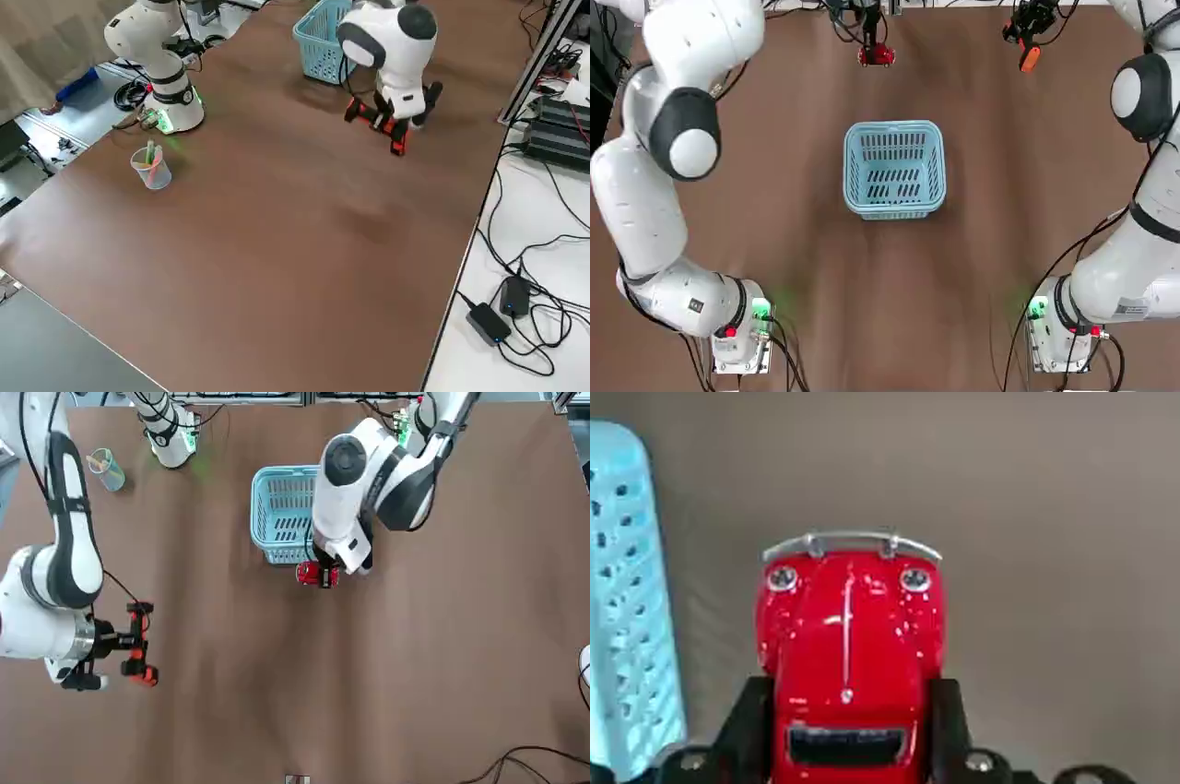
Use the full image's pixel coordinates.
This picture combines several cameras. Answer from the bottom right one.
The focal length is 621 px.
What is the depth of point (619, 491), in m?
0.371
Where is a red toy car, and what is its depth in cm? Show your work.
Pixel: (844, 668)
Edge pixels: (774, 708), (927, 708)
Size in the image = 927 - 774 = 153 px
Real size ~ 3.2 cm
Distance = focal length * real size / size in the image = 621 * 3.2 / 153 = 13.0 cm
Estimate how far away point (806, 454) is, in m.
0.426
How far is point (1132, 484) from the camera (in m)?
0.428
